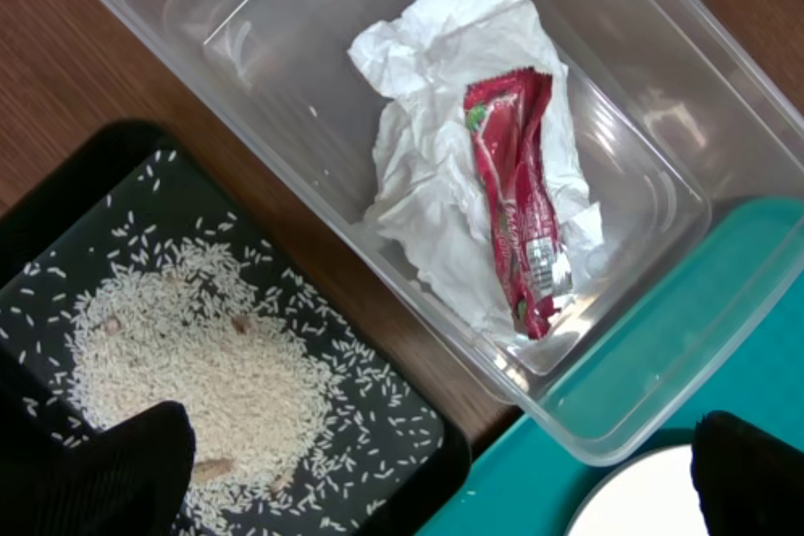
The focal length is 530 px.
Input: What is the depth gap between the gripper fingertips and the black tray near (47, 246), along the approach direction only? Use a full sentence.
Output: Along where the gripper points, the separation between its tips and the black tray near (47, 246) is 19.6 centimetres.
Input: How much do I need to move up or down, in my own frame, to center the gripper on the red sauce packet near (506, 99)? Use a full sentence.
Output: The end-effector-frame vertical offset from the gripper line to the red sauce packet near (506, 99) comes out to 2.1 centimetres up.
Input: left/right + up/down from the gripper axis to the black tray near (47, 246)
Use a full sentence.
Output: The alignment correction needed for the black tray near (47, 246) in the gripper's own frame is 22.9 centimetres left and 5.8 centimetres down.
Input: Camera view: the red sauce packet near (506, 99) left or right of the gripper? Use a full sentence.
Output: Relative to the end effector, the red sauce packet near (506, 99) falls on the right.
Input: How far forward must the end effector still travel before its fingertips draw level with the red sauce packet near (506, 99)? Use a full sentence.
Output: In the pointing direction, the distance still to close between the jaws and the red sauce packet near (506, 99) is 20.9 centimetres.
